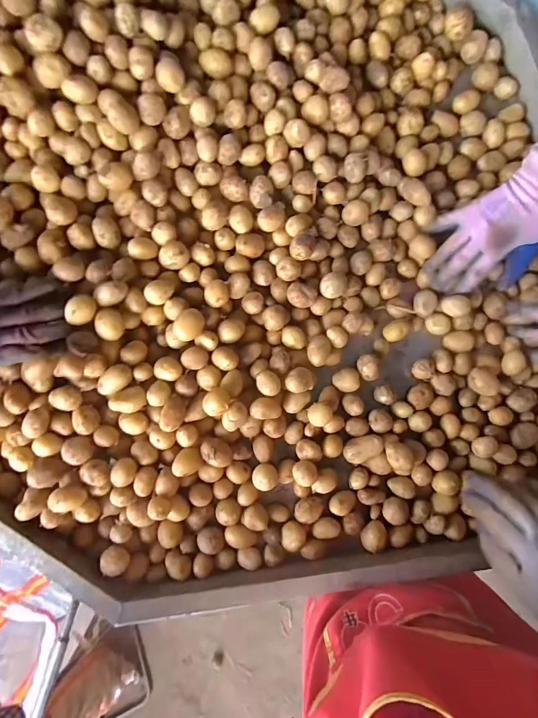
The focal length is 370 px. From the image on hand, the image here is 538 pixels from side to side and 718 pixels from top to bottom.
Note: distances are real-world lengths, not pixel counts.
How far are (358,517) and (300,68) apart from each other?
23.69 inches

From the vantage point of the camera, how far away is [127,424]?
470 millimetres

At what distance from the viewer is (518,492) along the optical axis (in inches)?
16.53

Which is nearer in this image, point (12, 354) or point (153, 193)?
point (12, 354)

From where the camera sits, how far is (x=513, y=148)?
1.793 feet

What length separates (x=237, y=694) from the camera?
3.804 ft

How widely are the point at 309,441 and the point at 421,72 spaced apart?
1.810 ft

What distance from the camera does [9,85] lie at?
0.419 m

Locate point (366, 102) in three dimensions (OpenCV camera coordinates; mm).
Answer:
(136, -356, 516)

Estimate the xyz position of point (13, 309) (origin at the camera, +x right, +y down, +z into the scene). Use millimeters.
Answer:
(-289, -56, 433)

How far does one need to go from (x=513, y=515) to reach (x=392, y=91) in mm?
585

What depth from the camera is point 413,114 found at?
532mm

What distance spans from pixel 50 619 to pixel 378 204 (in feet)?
2.463

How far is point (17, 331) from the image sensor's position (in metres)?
0.428

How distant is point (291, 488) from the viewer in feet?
1.631

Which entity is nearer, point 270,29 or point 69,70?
point 69,70

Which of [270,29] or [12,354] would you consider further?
[270,29]

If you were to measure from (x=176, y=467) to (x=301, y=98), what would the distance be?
505 millimetres

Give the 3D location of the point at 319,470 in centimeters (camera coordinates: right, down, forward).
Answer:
(6.6, 14.4, 47.9)

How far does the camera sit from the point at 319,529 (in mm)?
478

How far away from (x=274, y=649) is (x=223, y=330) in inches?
46.60
